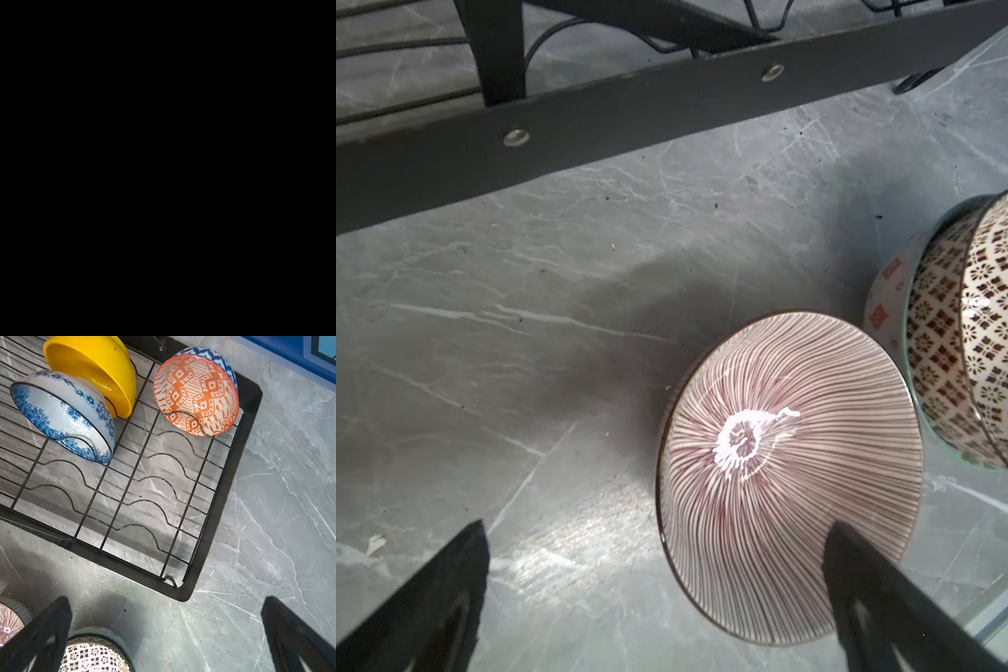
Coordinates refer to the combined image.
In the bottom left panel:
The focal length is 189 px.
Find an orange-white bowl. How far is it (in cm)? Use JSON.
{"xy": [195, 391], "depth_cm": 28.6}
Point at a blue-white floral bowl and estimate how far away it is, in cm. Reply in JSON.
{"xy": [61, 414], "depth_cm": 25.9}
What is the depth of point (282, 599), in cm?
30.3
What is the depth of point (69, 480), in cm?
28.4
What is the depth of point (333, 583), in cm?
31.6
